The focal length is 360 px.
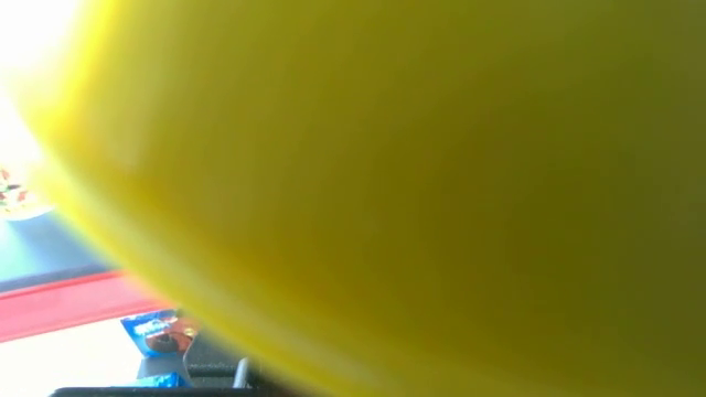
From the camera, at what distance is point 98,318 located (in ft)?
0.860

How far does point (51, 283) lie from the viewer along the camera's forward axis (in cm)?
25.2

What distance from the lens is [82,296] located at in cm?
25.6

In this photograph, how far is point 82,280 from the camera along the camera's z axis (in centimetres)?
25.4

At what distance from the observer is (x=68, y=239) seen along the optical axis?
10.95 inches

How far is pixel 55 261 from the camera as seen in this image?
0.858 ft

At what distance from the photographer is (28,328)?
0.833 ft

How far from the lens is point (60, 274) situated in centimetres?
25.4

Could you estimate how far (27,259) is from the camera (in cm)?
26.3
